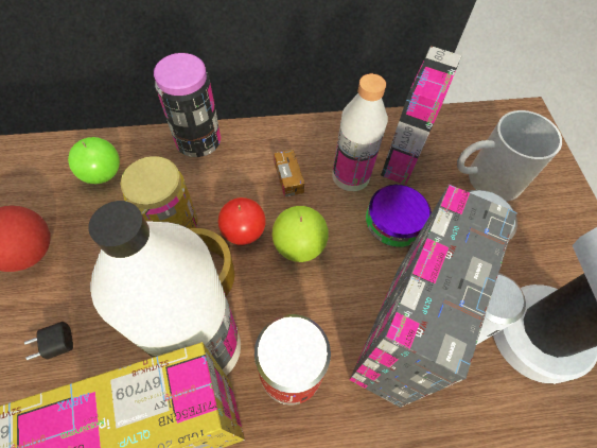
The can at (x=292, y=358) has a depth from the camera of 40.5 cm.
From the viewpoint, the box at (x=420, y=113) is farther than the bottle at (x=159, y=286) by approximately 24.1 cm.
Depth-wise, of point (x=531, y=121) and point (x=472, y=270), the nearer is point (x=472, y=270).
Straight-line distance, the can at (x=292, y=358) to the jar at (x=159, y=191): 24.0 cm.
